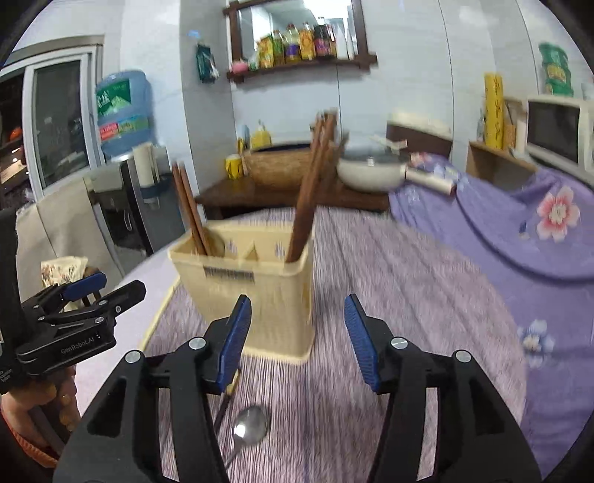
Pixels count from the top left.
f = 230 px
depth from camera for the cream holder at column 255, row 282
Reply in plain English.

Estimated at 7.5 in.

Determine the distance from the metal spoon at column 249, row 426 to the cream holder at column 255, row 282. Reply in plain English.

Close to 6.0 in.

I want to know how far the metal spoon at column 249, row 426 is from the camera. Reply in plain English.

About 6.6 in.

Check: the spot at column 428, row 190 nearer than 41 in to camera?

yep

